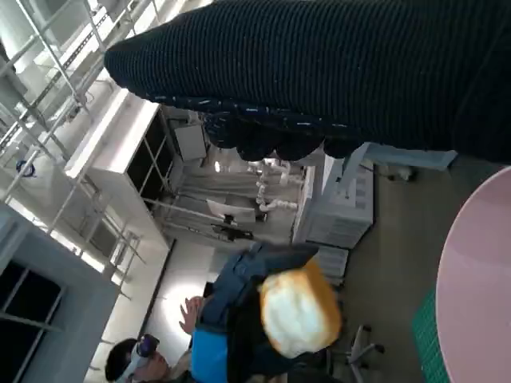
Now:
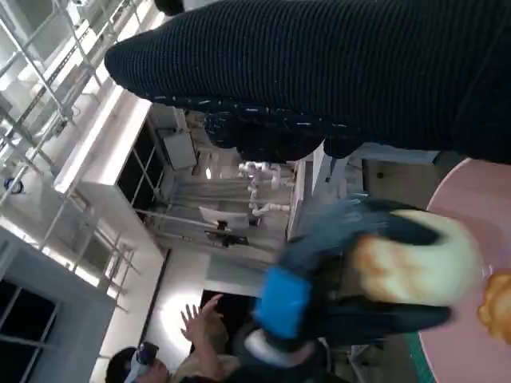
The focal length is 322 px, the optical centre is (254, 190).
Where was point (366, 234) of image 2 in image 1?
moved
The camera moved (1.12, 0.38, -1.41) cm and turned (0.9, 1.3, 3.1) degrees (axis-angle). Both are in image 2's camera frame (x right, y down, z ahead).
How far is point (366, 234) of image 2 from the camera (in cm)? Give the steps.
Match in image 1: it moved, so can't triangulate
Depth ≈ 17.9 cm
